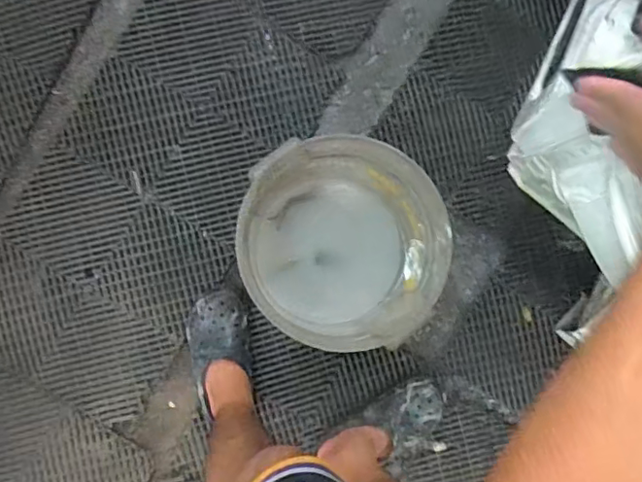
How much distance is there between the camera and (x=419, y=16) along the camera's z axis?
44.05 inches

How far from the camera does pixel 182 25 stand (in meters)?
1.083

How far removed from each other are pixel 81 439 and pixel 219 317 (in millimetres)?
347

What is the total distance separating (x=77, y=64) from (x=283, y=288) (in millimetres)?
545

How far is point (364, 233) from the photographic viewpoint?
108.2 cm

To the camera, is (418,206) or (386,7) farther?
(386,7)

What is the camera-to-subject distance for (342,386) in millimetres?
1123

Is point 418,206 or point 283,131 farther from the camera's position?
point 283,131

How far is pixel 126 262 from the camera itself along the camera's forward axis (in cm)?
109.0

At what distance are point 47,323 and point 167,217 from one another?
0.961 feet

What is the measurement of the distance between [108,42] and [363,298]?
0.655m

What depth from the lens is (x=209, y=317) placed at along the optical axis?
105.0 cm

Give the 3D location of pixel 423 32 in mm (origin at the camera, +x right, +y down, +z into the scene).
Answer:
(198, -401, 1120)

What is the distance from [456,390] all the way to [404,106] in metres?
0.558

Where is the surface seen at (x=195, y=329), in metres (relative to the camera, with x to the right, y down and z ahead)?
(-0.226, 0.161, 1.069)

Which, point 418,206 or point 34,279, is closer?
point 418,206

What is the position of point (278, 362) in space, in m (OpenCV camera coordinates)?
(-0.079, 0.228, 1.098)

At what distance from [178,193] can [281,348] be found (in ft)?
1.129

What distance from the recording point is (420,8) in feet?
3.674

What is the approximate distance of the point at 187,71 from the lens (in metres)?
1.077

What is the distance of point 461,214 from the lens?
113.1 cm
